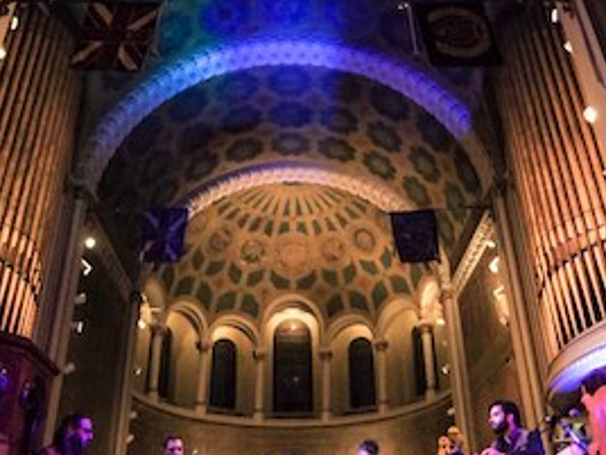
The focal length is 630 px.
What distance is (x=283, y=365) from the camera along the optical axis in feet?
72.5

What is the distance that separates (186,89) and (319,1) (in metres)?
3.85

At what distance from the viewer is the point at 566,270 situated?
10.0 meters

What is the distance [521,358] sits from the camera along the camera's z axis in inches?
444

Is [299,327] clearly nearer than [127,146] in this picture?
No

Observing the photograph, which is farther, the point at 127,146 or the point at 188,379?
the point at 188,379

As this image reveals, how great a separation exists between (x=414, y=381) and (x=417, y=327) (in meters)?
1.78

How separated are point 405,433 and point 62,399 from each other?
1161cm

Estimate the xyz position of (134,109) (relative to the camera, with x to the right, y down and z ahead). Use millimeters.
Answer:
(-3662, -2574, 13500)

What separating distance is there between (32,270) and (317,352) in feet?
42.8

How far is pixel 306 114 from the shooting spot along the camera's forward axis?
16.7m

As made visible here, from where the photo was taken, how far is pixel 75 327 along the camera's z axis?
12.4 metres

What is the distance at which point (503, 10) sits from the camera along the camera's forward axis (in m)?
12.3

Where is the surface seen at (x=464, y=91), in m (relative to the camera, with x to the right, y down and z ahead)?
(3.57, -3.01, 13.70)

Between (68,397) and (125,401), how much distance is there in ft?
9.29

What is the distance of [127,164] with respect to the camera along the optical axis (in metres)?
15.0

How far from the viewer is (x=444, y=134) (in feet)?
49.1

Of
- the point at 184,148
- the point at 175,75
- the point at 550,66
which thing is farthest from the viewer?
the point at 184,148

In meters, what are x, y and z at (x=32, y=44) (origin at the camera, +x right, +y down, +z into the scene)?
(-4.85, -3.30, 11.08)

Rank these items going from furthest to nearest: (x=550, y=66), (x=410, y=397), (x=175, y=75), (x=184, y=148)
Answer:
1. (x=410, y=397)
2. (x=184, y=148)
3. (x=175, y=75)
4. (x=550, y=66)

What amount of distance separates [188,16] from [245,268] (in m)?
10.8

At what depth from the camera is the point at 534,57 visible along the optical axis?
1144 cm

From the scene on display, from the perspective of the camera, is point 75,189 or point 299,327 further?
point 299,327
